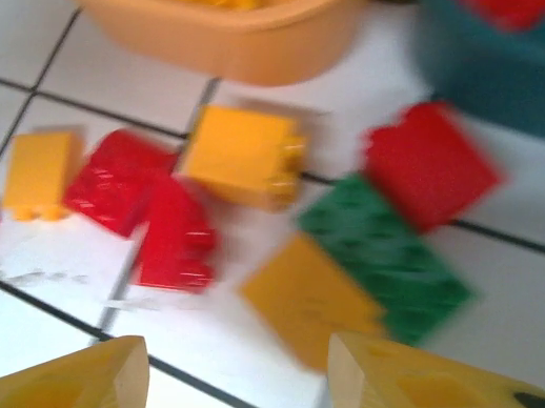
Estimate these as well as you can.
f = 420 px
Determine the left-right offset of the smooth red plastic brick at (422,162) from the fingertips.
=> Right: 6.7 cm
What's nearer the fingertips, the small green brick at (351,222) or the orange container at (284,41)?
=> The small green brick
What three-part shift, in the hand's frame, reaches the dark teal container at (504,77)?
=> Right: 8.8 cm; up: 4.9 cm; forward: 7.1 cm
How far does the TCP still need to travel forward to reach the level of the smooth red plastic brick at (422,162)?
=> 7.0 cm
Please tell me how far I should go up or down in the gripper frame to center on the smooth red plastic brick at (422,162).
=> Up: 2.0 cm
